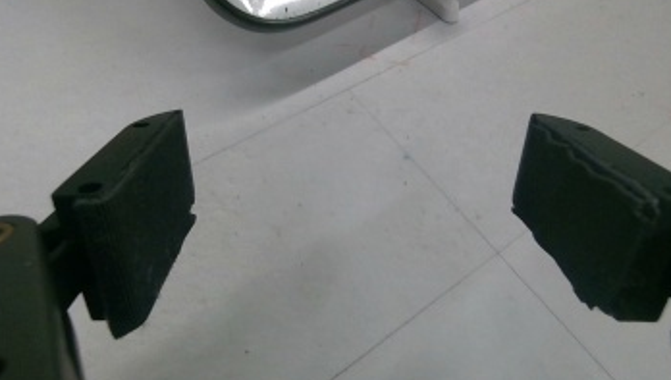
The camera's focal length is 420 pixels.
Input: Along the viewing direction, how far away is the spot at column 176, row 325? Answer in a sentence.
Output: The range from the camera to the spot at column 176, row 325 is 0.134 m.
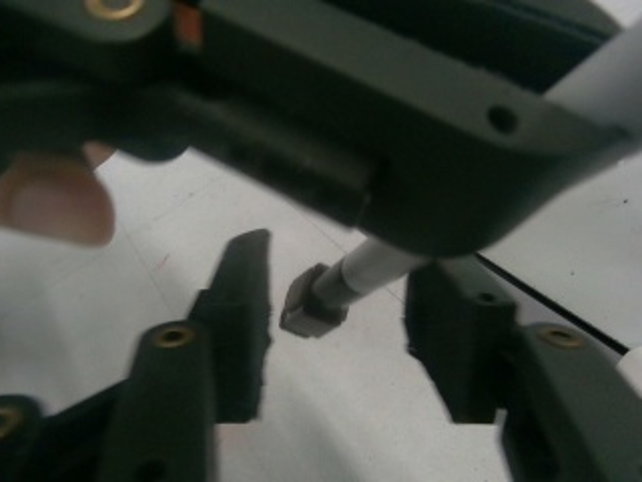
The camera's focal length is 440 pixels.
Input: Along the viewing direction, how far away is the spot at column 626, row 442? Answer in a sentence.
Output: The range from the camera to the spot at column 626, row 442 is 0.051 m.
